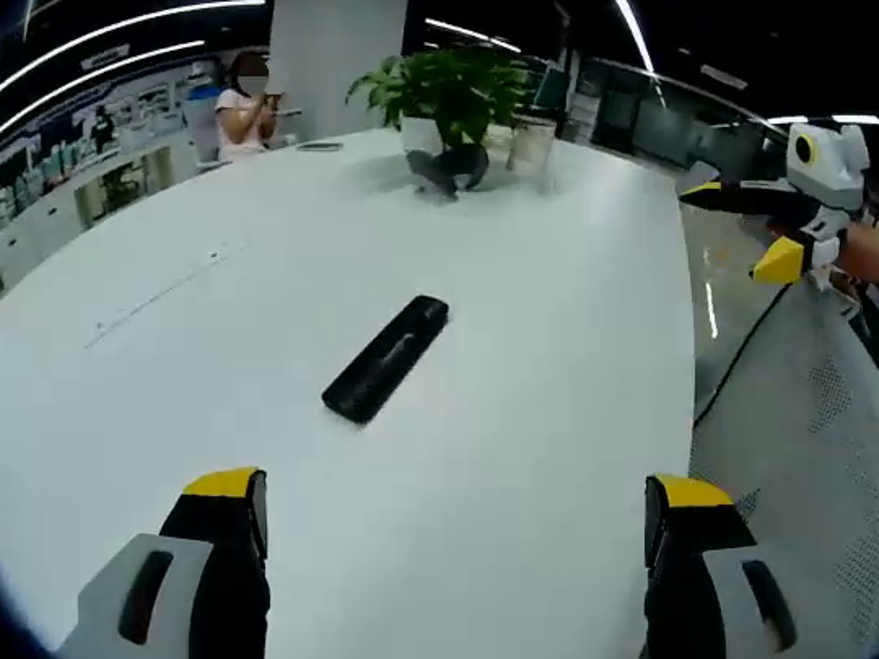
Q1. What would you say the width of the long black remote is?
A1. About 41 mm, judging by the image.

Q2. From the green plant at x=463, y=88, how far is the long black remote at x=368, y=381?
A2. They're about 574 mm apart.

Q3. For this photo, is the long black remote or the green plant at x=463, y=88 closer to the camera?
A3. The long black remote is closest.

